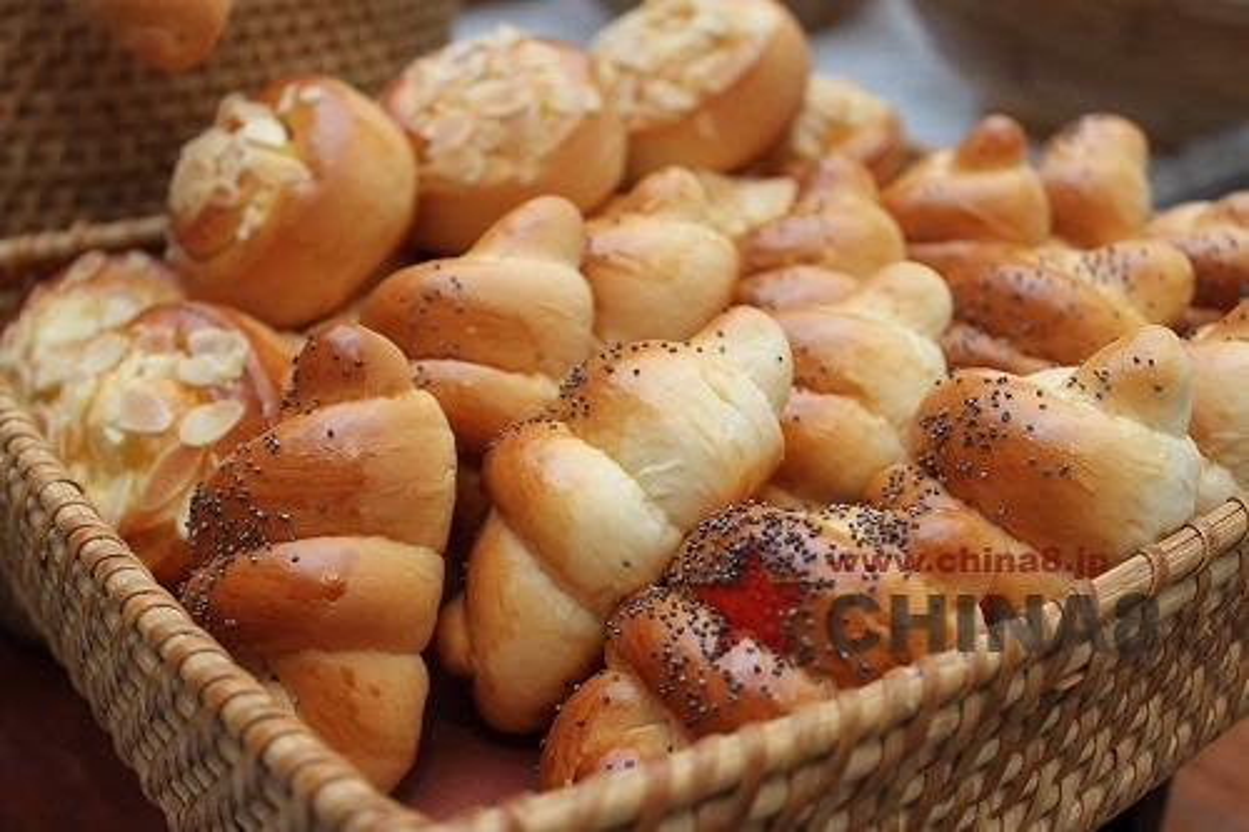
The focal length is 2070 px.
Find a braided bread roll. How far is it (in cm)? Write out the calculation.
Position in the image: (333, 550)
Edges: (333, 745), (338, 326)
Size in pixels = sqrt((338 - 333)^2 + (745 - 326)^2) = 419 px
True size ≈ 10.0 cm
Distance = focal length * true size / size in pixels = 2070 * 10.0 / 419 = 49.4 cm
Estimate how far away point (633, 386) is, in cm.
50.0
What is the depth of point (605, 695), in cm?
47.7
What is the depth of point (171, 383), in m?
0.568
